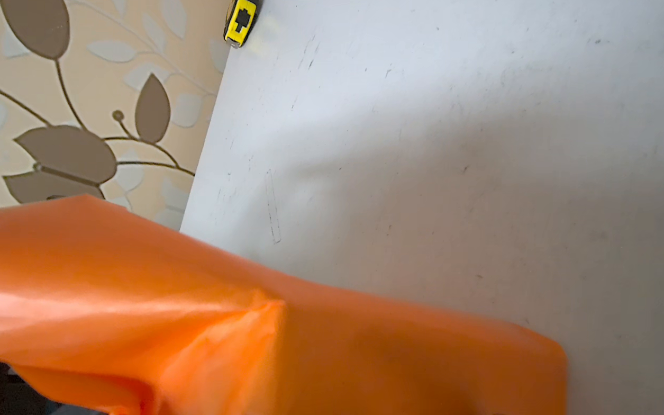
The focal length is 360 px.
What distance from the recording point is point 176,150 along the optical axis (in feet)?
2.195

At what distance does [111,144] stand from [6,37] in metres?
0.189

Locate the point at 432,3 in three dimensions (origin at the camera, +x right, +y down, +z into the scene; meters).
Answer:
(0.063, -0.121, 0.244)

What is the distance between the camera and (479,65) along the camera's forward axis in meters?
0.200

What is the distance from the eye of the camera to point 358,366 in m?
0.083

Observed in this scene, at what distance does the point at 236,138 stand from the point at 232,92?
0.329ft

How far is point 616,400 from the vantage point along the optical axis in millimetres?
121

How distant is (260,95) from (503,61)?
0.322 metres

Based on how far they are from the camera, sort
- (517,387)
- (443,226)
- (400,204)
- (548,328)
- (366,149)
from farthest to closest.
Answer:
(366,149), (400,204), (443,226), (548,328), (517,387)

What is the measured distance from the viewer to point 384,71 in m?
0.261

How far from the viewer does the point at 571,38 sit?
16.7cm

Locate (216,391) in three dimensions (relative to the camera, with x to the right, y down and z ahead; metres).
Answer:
(-0.026, 0.038, 0.074)

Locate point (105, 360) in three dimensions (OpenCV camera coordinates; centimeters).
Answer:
(-5.3, 3.3, 7.7)

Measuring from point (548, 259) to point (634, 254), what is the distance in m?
0.026

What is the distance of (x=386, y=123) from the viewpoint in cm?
24.4

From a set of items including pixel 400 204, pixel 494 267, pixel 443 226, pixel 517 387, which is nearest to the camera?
pixel 517 387

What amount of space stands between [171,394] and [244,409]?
0.021m

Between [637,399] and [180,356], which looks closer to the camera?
[180,356]

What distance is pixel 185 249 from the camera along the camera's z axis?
0.087m

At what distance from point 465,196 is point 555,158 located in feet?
0.130

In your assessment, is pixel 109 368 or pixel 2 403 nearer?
pixel 109 368

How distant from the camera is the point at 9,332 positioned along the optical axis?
71mm

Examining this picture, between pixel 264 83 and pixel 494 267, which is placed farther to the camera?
pixel 264 83
